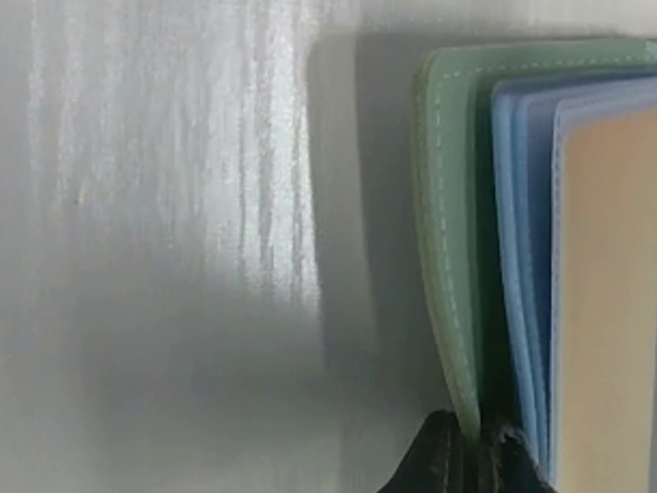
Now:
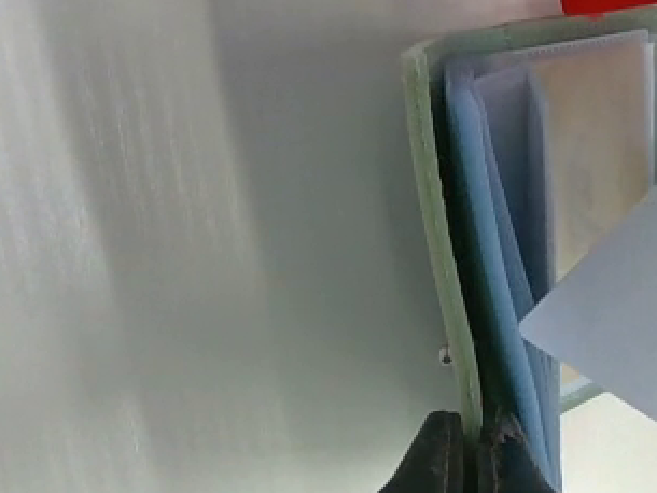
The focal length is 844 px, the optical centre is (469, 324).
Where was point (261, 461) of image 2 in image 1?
hidden
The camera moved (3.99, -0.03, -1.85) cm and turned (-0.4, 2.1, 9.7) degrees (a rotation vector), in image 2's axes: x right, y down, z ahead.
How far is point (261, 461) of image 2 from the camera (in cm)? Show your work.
Match in image 1: hidden, so can't triangulate
Depth by eye ≈ 18.0 cm
